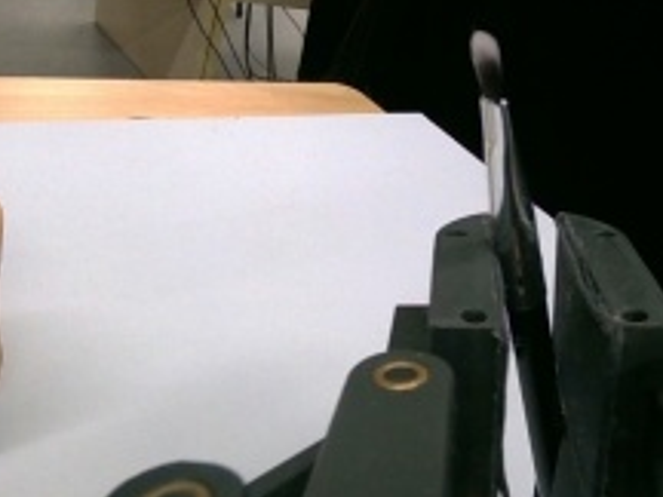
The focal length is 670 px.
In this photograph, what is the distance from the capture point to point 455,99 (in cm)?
150.7

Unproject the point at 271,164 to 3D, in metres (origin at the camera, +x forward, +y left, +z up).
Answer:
(0.476, 0.039, 0.059)

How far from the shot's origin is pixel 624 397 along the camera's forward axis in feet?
0.229

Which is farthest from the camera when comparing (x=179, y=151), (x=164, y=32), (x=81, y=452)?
(x=164, y=32)

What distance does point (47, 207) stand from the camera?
375mm

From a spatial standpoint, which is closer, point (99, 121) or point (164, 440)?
point (164, 440)

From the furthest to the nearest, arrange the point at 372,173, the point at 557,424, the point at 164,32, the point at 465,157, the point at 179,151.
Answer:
the point at 164,32 → the point at 465,157 → the point at 372,173 → the point at 179,151 → the point at 557,424

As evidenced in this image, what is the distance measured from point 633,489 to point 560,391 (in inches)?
0.72

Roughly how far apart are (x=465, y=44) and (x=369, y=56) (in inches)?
8.62

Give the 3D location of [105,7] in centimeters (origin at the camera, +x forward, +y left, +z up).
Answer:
(205.4, 63.7, 69.9)

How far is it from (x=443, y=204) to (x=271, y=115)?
0.584 feet

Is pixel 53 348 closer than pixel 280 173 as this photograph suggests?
Yes

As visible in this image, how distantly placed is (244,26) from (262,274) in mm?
1525

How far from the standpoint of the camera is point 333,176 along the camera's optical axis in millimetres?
487

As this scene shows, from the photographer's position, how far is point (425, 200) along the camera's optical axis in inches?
19.45

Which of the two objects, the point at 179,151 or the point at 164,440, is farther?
the point at 179,151

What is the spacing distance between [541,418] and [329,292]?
0.277 metres

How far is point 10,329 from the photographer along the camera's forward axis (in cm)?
30.4

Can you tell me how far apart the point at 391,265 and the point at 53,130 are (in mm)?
218

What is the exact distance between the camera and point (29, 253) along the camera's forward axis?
1.128 feet

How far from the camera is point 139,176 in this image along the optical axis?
0.420 metres

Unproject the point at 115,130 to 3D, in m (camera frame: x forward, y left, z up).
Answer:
(0.453, 0.134, 0.076)

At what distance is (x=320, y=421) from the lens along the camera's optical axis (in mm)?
303
